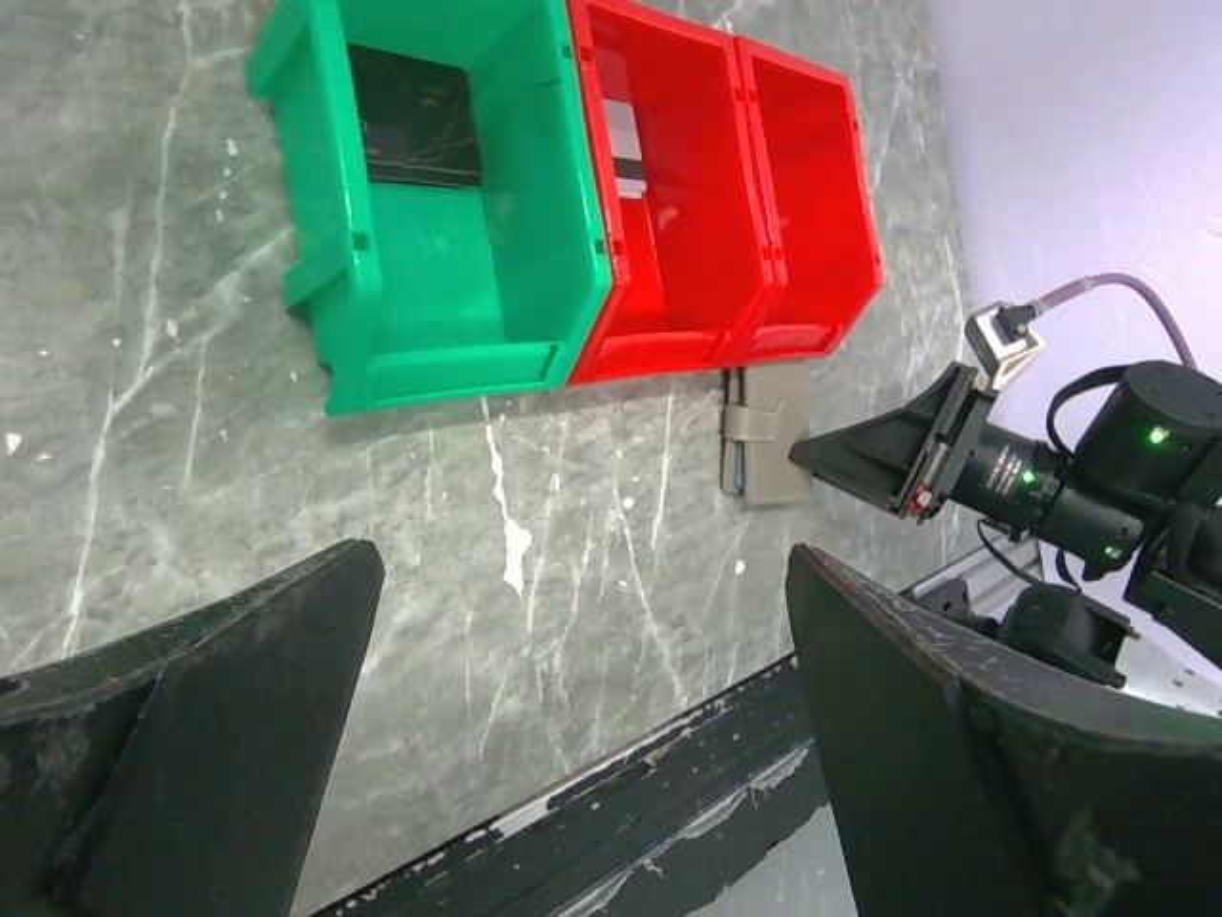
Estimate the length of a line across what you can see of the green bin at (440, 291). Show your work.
True size ≈ 12.9 cm
Edge pixels: (294, 214), (590, 166)
Size in the image = sqrt((590 - 294)^2 + (214 - 166)^2) = 300 px
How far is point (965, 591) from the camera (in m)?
0.685
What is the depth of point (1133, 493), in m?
0.417
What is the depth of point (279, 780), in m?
0.107
